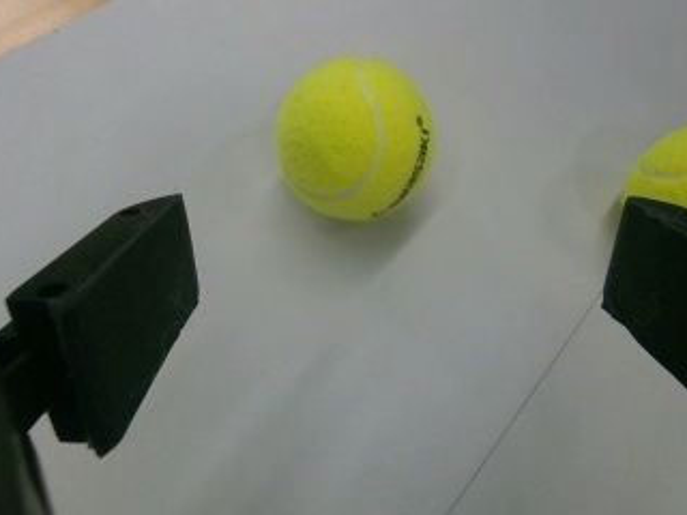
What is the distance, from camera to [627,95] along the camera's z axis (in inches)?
10.54

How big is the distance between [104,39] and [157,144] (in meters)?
0.079

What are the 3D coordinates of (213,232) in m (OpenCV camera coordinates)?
(-0.057, -0.011, 0.211)

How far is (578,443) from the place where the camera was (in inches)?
7.18

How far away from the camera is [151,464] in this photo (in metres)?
0.170

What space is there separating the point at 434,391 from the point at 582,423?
0.063 m

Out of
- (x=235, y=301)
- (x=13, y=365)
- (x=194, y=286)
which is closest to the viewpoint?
(x=13, y=365)

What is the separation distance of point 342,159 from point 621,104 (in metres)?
0.198

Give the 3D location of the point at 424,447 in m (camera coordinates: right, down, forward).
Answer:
(0.031, 0.074, 0.178)

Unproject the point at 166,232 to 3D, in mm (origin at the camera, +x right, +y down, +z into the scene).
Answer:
(-32, -5, 88)

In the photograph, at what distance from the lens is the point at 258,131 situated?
0.777 feet

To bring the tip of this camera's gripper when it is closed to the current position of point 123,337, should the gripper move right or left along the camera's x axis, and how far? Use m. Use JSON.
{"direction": "left", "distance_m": 0.046}

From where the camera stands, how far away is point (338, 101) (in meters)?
0.167

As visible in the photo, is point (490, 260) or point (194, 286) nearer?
point (194, 286)

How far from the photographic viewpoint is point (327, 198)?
0.597ft

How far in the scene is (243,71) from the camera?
25.3 centimetres

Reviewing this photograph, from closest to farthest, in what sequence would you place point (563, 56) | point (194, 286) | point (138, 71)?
point (194, 286), point (138, 71), point (563, 56)

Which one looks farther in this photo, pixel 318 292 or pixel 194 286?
pixel 318 292

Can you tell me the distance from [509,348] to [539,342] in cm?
1.5

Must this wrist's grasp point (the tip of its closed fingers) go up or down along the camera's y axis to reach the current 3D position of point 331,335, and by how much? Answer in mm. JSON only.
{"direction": "down", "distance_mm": 37}

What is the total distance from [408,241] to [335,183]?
0.186ft

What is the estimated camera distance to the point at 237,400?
0.182 meters

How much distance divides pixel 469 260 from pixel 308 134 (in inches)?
3.74

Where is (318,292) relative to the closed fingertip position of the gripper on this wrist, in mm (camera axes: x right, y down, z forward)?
(-22, 20, 95)

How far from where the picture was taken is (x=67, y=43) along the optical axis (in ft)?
0.833

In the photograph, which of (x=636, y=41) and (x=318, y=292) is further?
(x=636, y=41)

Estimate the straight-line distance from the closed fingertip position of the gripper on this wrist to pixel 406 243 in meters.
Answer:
0.109
